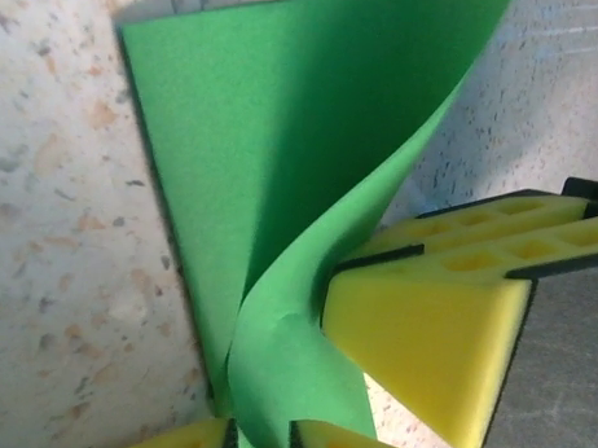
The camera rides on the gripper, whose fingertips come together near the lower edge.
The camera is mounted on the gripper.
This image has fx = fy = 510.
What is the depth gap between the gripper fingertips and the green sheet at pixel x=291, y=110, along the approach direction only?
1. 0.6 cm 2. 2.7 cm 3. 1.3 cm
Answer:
2.
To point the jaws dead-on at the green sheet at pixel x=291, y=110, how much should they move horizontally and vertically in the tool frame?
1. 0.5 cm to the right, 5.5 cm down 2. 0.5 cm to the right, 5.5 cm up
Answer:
2.
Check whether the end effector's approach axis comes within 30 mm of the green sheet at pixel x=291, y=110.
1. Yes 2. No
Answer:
2.
